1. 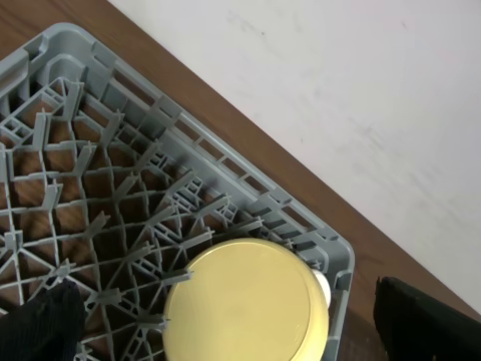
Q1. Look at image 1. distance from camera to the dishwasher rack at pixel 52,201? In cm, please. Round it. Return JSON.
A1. {"answer_cm": 35}

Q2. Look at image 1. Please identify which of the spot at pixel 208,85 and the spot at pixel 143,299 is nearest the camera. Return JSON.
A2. {"answer": "spot at pixel 143,299"}

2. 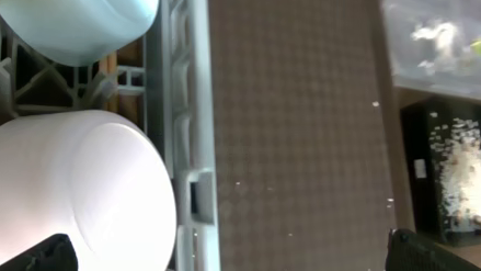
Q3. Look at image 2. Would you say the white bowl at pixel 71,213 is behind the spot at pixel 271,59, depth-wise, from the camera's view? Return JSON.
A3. {"answer": false}

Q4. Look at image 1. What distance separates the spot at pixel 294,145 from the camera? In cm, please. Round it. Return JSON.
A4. {"answer_cm": 62}

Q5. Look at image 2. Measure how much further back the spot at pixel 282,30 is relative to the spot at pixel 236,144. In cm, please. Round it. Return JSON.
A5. {"answer_cm": 6}

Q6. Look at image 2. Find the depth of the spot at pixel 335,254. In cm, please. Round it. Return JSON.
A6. {"answer_cm": 38}

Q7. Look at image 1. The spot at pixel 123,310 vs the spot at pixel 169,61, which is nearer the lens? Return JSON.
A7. {"answer": "spot at pixel 123,310"}

